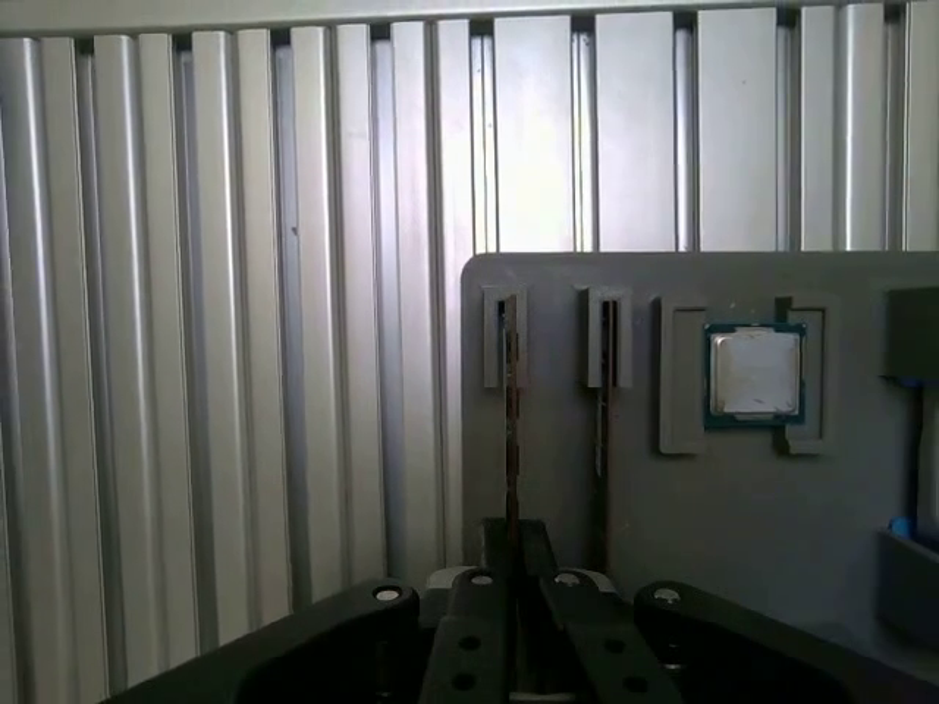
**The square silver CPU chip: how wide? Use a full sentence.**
In reality, the square silver CPU chip is 33 mm wide.

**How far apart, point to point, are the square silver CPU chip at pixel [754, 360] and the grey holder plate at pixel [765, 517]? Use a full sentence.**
As the crow flies, the square silver CPU chip at pixel [754, 360] to the grey holder plate at pixel [765, 517] is 63 mm.

